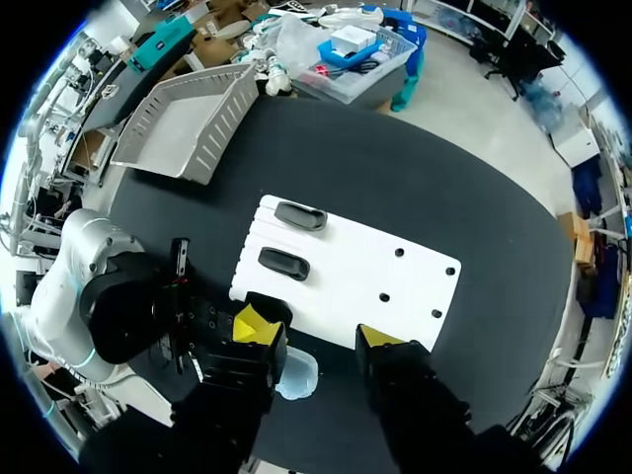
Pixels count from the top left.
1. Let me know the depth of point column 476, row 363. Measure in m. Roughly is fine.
0.23 m
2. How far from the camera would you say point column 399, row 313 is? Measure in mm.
249 mm
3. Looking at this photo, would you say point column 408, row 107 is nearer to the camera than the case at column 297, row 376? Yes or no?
no
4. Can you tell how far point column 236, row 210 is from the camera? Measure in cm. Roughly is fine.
29 cm
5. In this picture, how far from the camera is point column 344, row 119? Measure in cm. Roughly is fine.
29 cm
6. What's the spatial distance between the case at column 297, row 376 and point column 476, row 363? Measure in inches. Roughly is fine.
13 in
